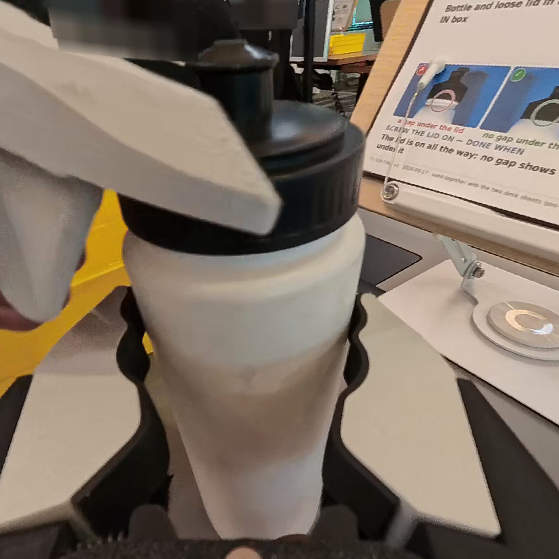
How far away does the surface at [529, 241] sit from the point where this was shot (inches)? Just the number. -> 8.4
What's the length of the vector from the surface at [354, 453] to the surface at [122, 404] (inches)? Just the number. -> 2.0
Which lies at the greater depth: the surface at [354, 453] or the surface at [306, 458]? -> surface at [306, 458]
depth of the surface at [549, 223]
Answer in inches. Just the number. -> 8.8
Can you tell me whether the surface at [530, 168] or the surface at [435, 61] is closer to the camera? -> surface at [530, 168]
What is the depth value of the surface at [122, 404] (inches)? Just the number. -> 2.9
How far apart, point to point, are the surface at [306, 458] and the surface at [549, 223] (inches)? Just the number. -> 7.6
